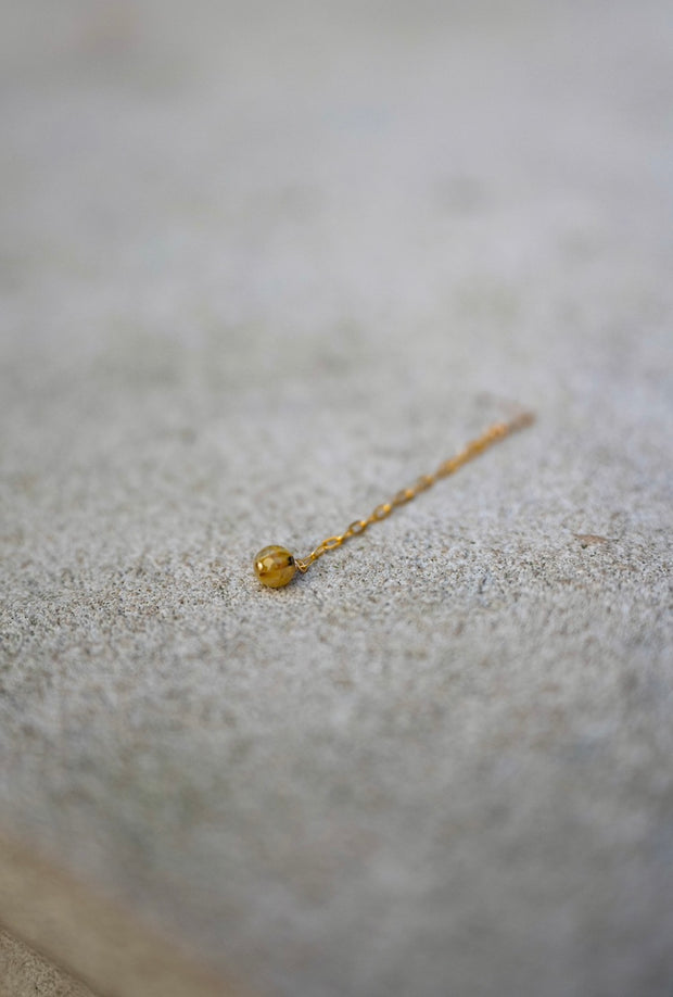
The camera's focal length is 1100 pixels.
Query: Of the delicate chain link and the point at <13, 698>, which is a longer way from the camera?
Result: the delicate chain link
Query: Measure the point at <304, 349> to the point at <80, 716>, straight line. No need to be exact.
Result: approx. 0.06 metres
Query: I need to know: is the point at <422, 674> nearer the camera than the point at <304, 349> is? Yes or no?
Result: yes
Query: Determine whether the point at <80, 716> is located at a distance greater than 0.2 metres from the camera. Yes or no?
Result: no
